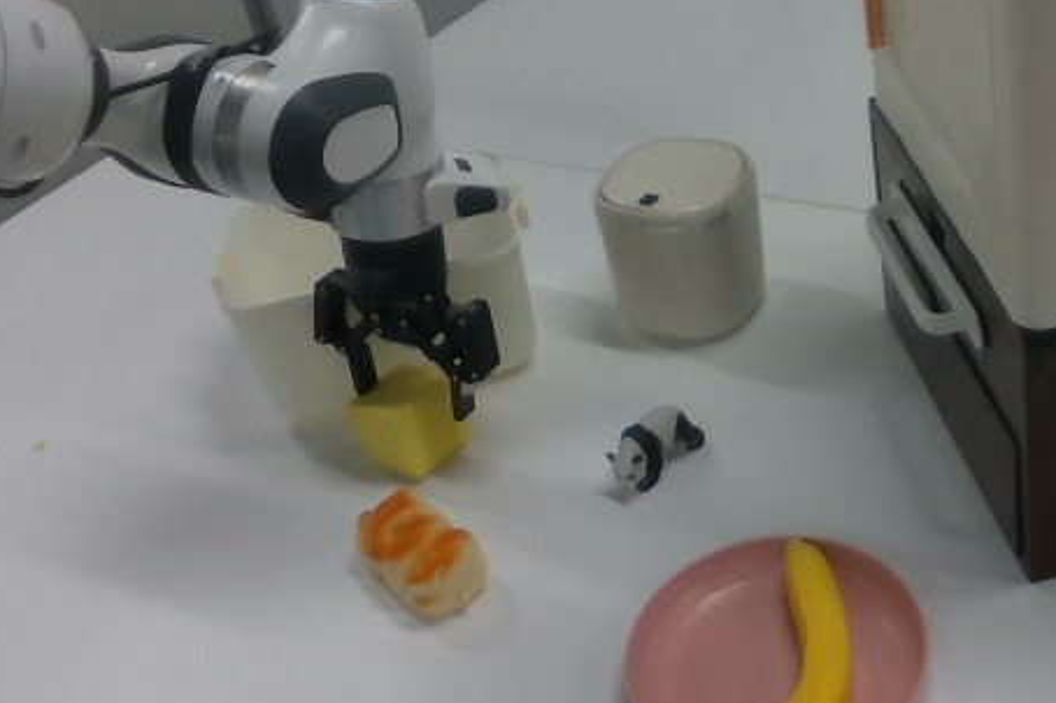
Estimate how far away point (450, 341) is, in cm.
109.3
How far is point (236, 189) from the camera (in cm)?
91.6
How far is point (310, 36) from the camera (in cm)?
92.2
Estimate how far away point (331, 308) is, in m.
1.11
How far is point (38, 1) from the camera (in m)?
0.71
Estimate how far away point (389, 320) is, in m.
1.09
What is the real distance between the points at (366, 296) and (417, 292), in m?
0.04
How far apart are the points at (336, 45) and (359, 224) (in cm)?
14.4
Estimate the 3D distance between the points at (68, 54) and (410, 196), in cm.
32.3
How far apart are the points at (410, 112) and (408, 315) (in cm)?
17.3
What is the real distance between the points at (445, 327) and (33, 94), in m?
0.45
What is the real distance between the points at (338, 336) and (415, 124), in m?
0.22
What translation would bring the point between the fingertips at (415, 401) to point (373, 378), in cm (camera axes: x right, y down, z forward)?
-3.8, -1.7, 1.7
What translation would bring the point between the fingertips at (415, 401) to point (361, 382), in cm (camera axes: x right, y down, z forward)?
-4.4, -1.5, 0.2
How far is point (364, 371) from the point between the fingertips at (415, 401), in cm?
4.8
